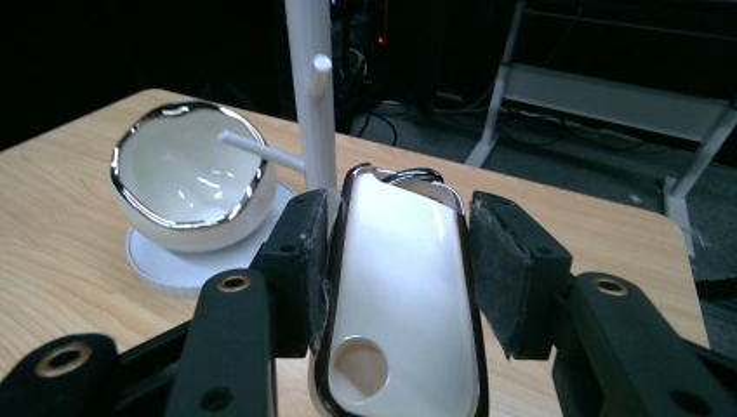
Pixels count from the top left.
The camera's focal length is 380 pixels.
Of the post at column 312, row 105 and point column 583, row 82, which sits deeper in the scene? Point column 583, row 82.
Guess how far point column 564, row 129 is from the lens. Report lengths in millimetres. 1892 mm.
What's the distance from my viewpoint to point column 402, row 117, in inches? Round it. 79 in.
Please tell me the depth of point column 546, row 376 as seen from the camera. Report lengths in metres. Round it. 0.27 m.
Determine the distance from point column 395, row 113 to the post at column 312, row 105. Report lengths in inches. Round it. 75 in.
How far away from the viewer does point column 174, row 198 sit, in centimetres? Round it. 35 cm.
